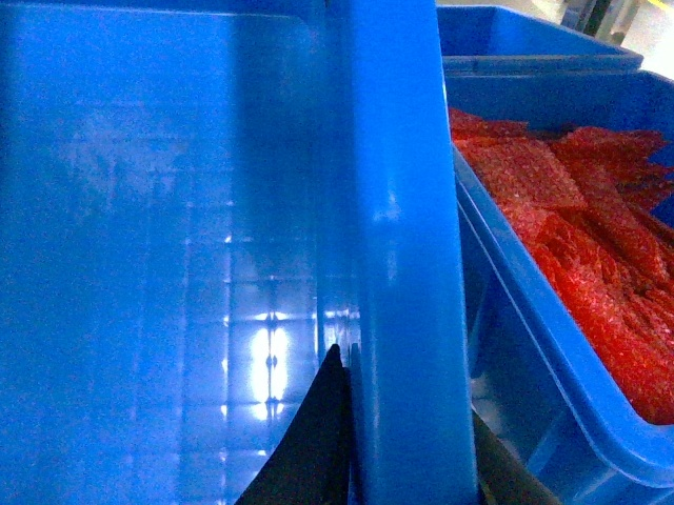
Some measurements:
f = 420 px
farther-by the point at 549,360 vs the point at 428,57 ... 11.9 centimetres
range delta the point at 581,153 minus the point at 80,221 ... 28.6 centimetres
the point at 591,265 distance from viewpoint ... 37.4 centimetres
measured depth of the point at 80,56 ... 24.5 centimetres
the point at 435,146 depth value ... 6.8 centimetres
